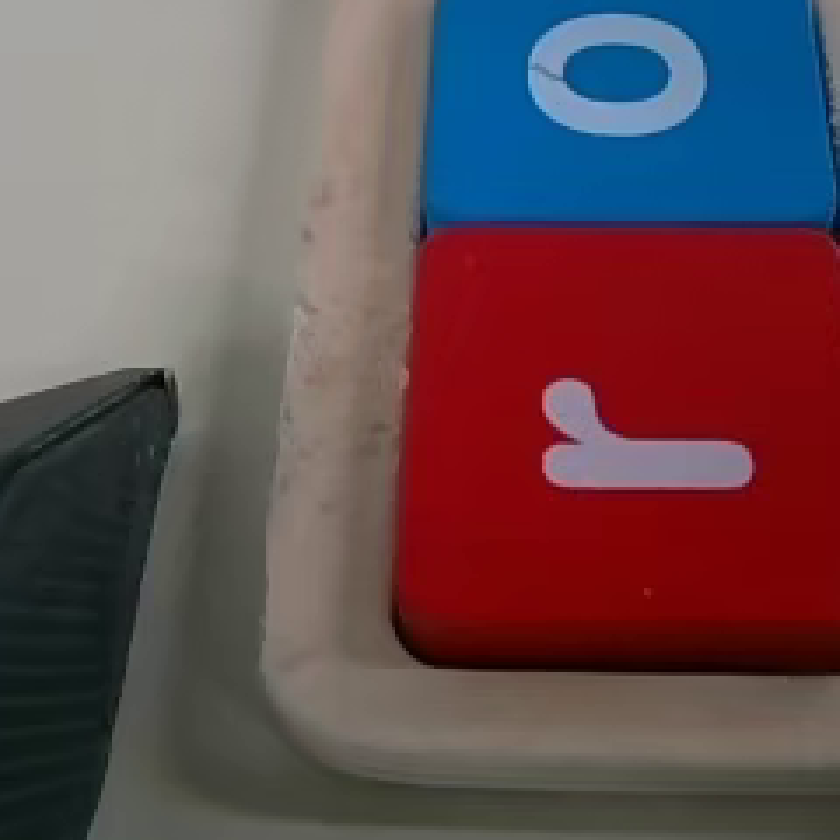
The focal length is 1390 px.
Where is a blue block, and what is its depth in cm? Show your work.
Position in the image: (610, 78)
Edge pixels: (432, 84), (824, 84)
Size in the image = 824 - 432 = 392 px
Real size ≈ 2.9 cm
Depth = focal length * real size / size in the image = 1390 * 2.9 / 392 = 10.3 cm
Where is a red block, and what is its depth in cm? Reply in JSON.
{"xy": [635, 481], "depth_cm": 8.5}
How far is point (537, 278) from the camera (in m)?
0.092
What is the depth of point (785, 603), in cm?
8.1
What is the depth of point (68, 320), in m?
0.112
